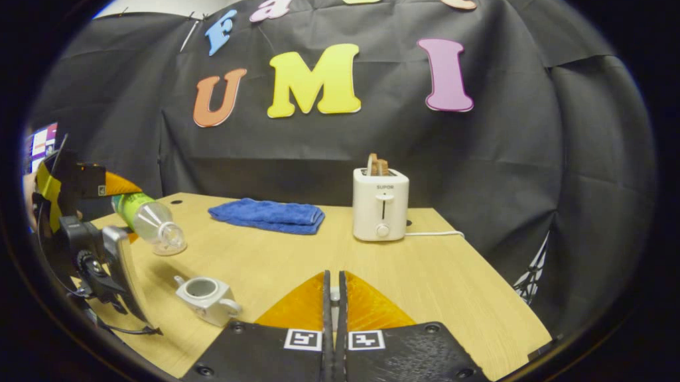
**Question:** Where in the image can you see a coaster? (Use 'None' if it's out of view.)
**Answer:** None

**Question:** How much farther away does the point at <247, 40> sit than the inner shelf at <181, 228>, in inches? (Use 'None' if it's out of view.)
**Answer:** None

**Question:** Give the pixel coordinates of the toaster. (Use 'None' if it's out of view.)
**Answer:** <381, 204>

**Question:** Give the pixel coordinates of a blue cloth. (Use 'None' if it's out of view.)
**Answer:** <267, 214>

